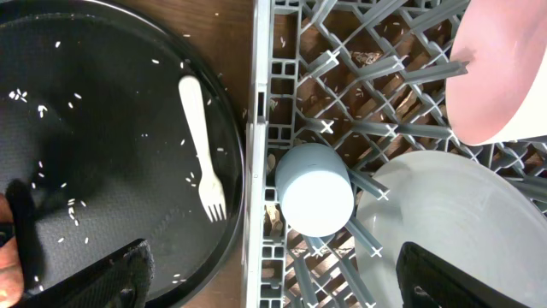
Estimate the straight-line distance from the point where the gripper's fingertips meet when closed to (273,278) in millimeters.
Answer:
255

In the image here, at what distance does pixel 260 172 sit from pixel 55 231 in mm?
263

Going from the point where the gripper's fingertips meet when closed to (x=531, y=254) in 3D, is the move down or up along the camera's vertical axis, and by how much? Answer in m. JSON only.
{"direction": "down", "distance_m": 0.028}

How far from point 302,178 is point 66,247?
288mm

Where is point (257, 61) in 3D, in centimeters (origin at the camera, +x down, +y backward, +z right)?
(-6.7, -20.3, -1.0)

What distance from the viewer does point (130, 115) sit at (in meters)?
0.295

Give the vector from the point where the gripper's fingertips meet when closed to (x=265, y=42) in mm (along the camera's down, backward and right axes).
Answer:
(-116, -107, -4)

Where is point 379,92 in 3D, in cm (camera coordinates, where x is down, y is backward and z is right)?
(-6.3, -28.9, 11.4)

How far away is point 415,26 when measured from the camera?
27.9 centimetres

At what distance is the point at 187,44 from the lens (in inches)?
11.27

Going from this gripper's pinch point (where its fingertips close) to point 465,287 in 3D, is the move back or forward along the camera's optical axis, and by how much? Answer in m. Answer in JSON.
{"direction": "back", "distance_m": 0.031}

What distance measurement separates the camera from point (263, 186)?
229 millimetres

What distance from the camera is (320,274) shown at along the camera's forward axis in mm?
337

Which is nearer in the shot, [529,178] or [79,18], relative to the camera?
[79,18]

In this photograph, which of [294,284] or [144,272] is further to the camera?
[294,284]

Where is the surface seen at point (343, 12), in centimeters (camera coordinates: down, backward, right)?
(-14.8, -29.0, 7.6)

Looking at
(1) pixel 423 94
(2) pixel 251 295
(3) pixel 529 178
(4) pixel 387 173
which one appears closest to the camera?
(2) pixel 251 295

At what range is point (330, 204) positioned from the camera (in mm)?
215

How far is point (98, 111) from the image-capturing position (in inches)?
11.51

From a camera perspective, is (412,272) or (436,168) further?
(436,168)

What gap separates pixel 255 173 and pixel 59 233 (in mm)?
257

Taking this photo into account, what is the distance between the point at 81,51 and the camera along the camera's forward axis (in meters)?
0.283

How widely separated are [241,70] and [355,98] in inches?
5.13

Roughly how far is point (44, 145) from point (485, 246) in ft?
1.371

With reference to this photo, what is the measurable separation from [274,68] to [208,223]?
187mm

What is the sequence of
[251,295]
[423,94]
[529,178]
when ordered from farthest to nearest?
[529,178] → [423,94] → [251,295]

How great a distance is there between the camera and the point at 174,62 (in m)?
0.289
